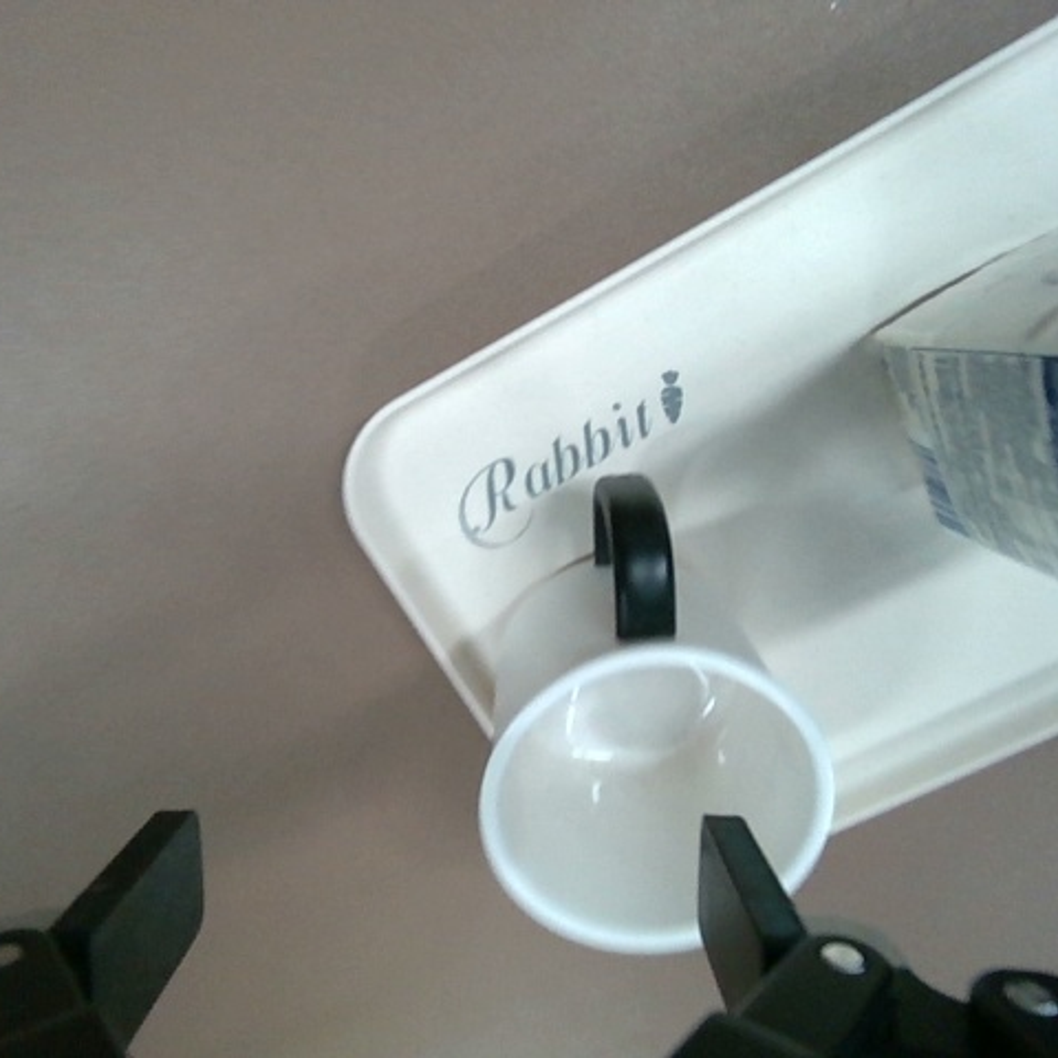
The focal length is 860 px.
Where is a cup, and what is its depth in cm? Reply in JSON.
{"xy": [644, 721], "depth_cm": 30.9}
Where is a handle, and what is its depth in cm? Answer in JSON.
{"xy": [631, 519], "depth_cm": 22.0}
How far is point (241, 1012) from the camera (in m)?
0.36
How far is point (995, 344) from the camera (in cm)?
20.3
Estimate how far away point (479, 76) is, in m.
0.25
